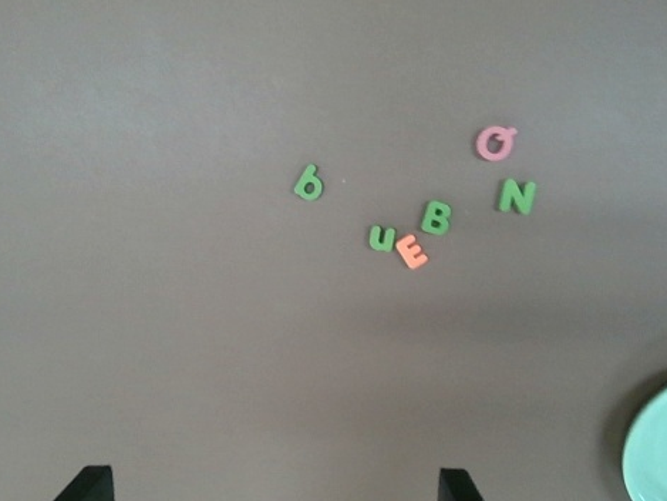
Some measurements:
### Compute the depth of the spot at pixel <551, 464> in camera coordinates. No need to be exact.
Approximately 60 centimeters.

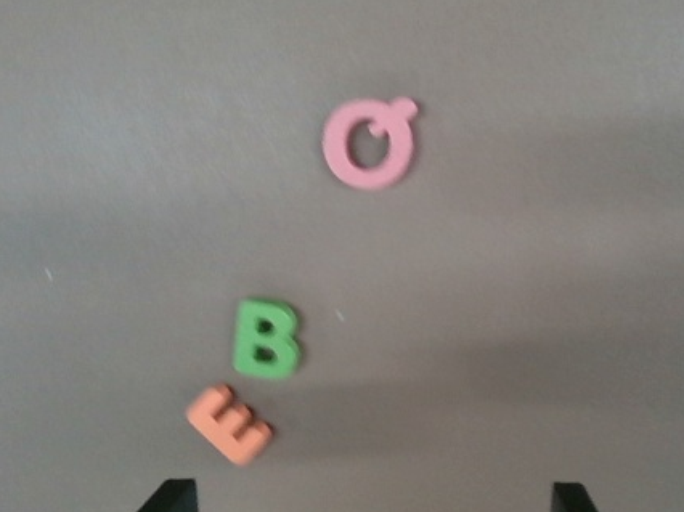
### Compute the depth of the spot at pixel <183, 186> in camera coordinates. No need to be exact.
Approximately 26 centimeters.

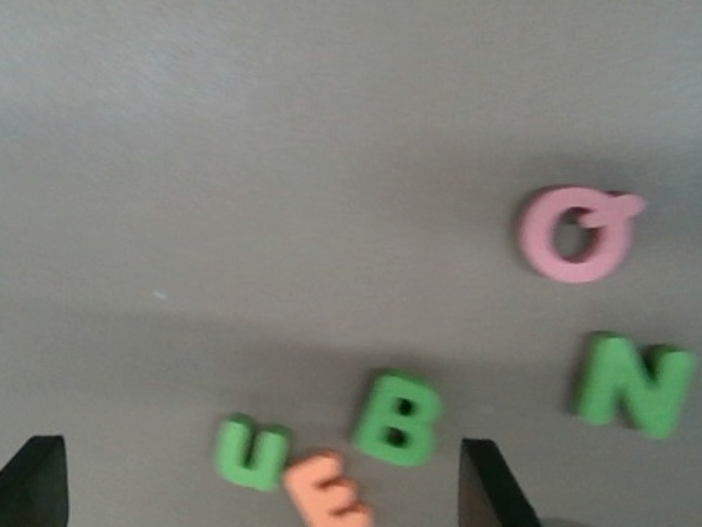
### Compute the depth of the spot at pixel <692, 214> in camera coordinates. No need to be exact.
Approximately 23 centimeters.

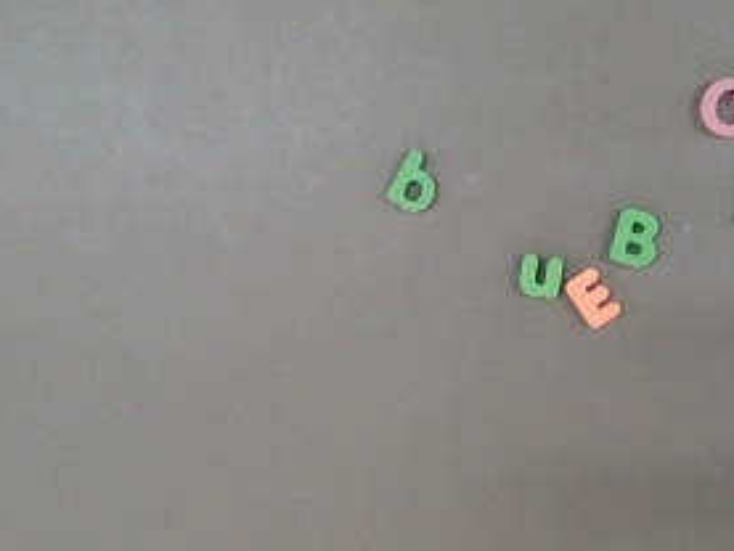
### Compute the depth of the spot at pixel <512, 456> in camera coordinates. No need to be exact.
Approximately 61 centimeters.

